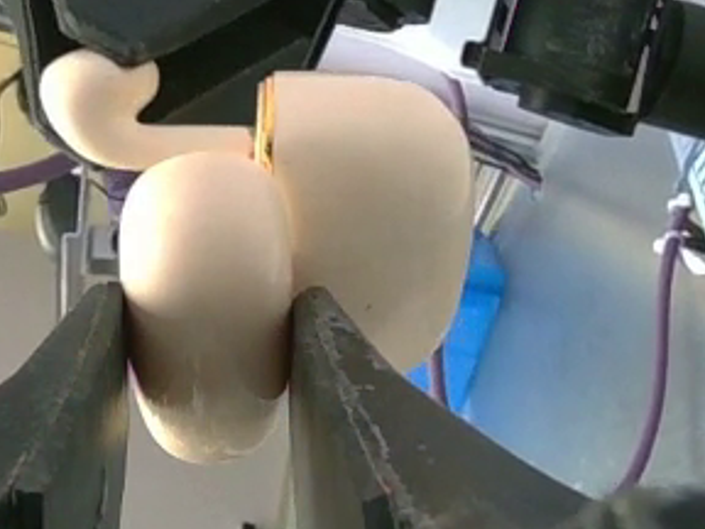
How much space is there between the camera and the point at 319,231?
142 mm

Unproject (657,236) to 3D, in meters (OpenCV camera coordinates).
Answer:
(0.173, -0.018, 0.640)

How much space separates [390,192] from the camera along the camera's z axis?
14.4cm

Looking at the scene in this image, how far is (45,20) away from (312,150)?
0.063 meters

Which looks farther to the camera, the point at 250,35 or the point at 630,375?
the point at 630,375

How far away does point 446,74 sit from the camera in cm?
85.2

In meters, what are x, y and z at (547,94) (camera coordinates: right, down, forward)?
(0.087, -0.079, 0.494)

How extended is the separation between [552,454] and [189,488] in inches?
73.67

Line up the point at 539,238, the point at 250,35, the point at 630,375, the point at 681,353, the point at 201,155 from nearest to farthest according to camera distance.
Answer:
the point at 201,155, the point at 250,35, the point at 681,353, the point at 630,375, the point at 539,238

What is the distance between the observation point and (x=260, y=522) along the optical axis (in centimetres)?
249.1

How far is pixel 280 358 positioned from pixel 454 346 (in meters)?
0.788

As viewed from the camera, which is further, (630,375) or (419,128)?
(630,375)

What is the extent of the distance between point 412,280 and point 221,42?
0.060 meters

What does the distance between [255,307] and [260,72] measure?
7.4cm

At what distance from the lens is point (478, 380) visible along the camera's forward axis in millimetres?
914

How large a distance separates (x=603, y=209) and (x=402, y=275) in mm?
611

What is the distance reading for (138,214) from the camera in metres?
0.131

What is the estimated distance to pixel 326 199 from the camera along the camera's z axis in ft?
0.464

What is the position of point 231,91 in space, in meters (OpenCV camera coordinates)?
(-0.022, -0.030, 0.184)

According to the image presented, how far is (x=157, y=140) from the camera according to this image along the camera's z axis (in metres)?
0.147

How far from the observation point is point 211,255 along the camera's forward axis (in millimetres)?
128

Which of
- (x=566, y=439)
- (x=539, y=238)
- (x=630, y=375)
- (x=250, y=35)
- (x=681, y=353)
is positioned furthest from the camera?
(x=539, y=238)
